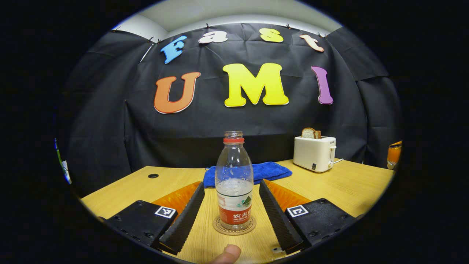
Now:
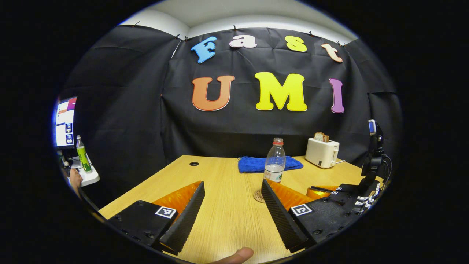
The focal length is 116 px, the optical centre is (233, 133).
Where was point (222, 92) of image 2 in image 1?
[186, 90]
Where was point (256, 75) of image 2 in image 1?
[224, 68]
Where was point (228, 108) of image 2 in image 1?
[192, 108]
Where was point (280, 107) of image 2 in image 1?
[254, 101]
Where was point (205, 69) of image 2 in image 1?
[171, 69]
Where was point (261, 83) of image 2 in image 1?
[230, 76]
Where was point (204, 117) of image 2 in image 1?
[165, 121]
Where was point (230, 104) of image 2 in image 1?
[194, 103]
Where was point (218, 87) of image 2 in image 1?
[182, 85]
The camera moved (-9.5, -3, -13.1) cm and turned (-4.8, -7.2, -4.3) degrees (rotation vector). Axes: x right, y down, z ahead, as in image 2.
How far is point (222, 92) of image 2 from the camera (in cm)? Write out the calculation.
Same point in image 1: (186, 90)
Lens distortion: too large to triangulate
Estimated depth ≈ 67.1 cm
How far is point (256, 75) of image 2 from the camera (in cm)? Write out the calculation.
Same point in image 1: (224, 68)
Lens distortion: too large to triangulate
Estimated depth ≈ 63.0 cm
